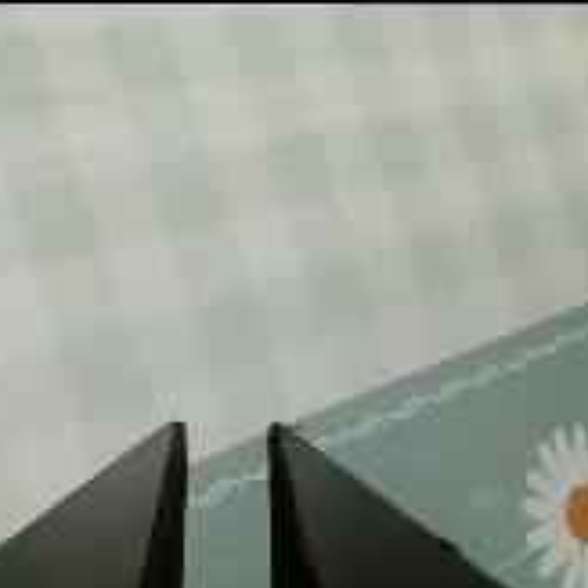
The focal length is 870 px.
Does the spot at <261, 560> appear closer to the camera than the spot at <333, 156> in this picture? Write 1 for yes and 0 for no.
1
